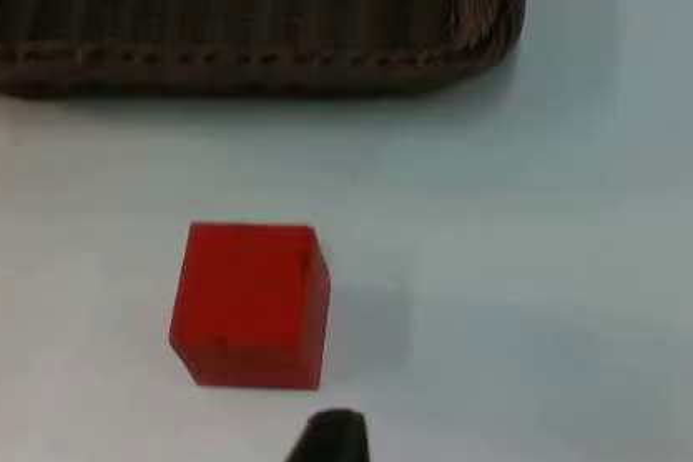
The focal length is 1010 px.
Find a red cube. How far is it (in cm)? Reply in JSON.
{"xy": [250, 303], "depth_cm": 36.3}
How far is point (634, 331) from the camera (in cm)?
40.1
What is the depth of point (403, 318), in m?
0.41
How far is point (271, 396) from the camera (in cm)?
39.7
